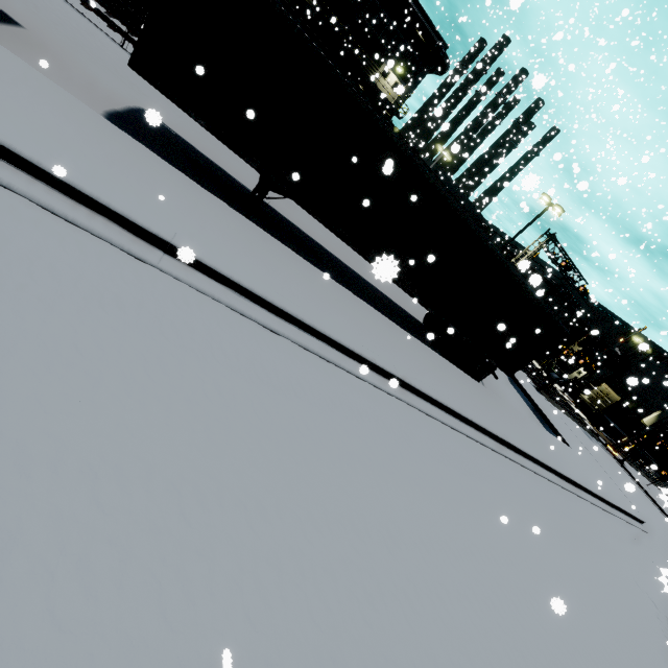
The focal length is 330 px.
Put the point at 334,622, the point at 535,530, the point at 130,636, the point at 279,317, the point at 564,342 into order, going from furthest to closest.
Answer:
the point at 564,342 → the point at 535,530 → the point at 279,317 → the point at 334,622 → the point at 130,636

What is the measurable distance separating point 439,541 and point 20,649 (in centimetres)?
458

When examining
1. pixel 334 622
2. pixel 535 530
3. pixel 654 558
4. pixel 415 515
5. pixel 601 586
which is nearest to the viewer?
pixel 334 622

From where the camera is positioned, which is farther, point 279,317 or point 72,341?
point 279,317

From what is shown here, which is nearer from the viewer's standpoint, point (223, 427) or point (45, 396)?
point (45, 396)

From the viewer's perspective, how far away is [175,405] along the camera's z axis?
3354 mm

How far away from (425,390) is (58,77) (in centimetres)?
1038

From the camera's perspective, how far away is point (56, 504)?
87.7 inches

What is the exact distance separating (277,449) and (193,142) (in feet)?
33.8

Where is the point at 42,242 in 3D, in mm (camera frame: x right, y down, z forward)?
(-3132, -981, 3586)

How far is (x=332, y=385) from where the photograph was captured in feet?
18.6

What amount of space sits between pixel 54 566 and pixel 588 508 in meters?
15.5

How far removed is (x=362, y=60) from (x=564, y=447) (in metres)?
36.4

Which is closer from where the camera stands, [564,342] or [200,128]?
[200,128]

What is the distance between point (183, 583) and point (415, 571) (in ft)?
9.46

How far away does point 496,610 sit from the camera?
4625 mm

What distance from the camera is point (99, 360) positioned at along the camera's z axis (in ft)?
10.2

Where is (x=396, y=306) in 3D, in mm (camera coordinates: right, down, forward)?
(2578, -1148, 13867)

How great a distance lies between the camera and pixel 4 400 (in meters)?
2.42

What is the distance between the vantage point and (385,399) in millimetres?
6746

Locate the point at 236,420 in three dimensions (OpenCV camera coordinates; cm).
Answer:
(-110, 97, 375)

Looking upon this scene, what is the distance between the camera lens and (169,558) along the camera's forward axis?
8.07 feet

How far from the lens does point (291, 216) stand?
1220 centimetres
